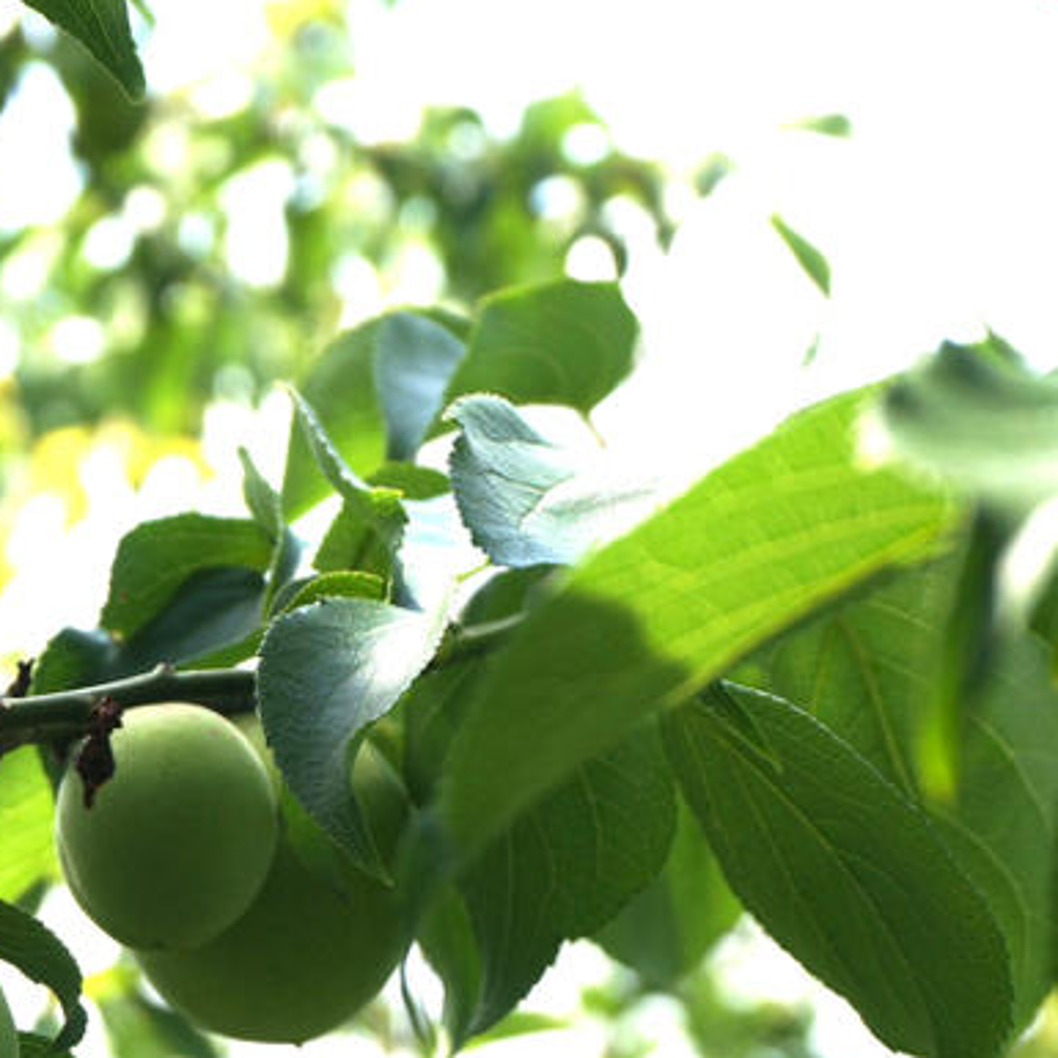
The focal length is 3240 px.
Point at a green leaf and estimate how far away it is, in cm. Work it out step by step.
Location: (682, 608)
Opposite edges: (441, 795), (891, 471)
Span in pixels = sqrt((891 - 441)^2 + (795 - 471)^2) = 555 px
Physical span: about 4.6 cm
Distance = focal length * physical span / span in pixels = 3240 * 4.6 / 555 = 26.9 cm
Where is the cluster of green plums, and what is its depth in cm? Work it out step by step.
Location: (232, 878)
Opposite edges: (70, 768), (375, 993)
Span in pixels = sqrt((375 - 70)^2 + (993 - 768)^2) = 379 px
Physical span: about 4.4 cm
Distance = focal length * physical span / span in pixels = 3240 * 4.4 / 379 = 37.6 cm
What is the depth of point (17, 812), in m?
0.430
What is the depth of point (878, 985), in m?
0.352
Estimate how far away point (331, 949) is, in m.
0.385
